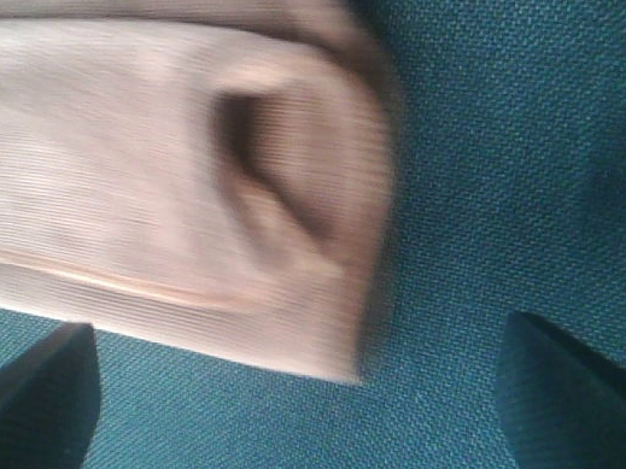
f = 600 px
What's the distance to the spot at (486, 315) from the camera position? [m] Roughly 0.176 meters
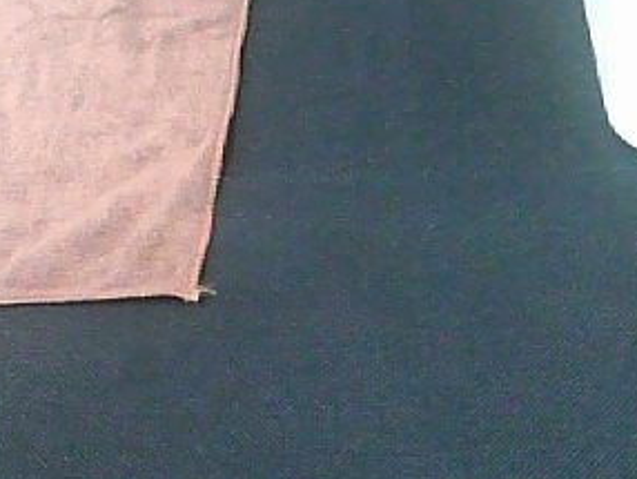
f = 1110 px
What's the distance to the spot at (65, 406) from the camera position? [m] Roughly 0.412 meters
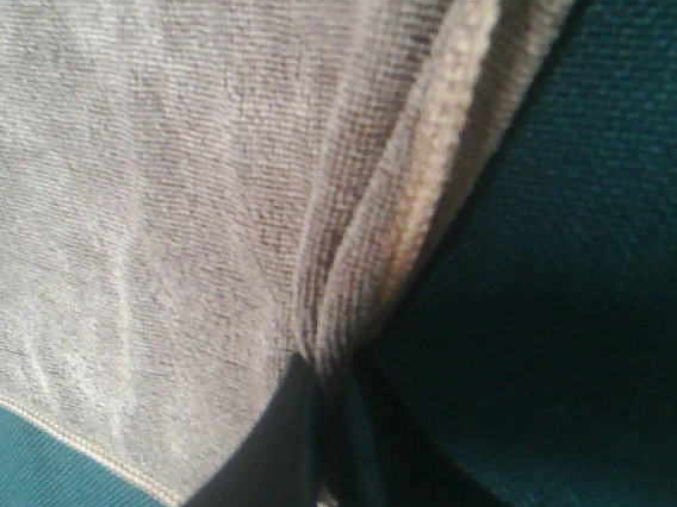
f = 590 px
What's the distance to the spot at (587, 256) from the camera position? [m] Roughly 0.093 meters
